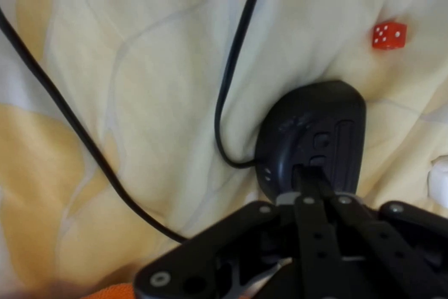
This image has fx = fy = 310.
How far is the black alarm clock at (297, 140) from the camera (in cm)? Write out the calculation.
True size ≈ 7.0 cm
Endpoints: (256, 144), (364, 135)
Apparent size = √((364 - 256)² + (144 - 135)²) = 108 px
Depth = focal length · true size / apparent size = 310 · 7.0 / 108 = 20.1 cm
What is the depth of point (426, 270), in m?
0.080
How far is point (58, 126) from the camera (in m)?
0.182
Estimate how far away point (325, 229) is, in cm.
10.0
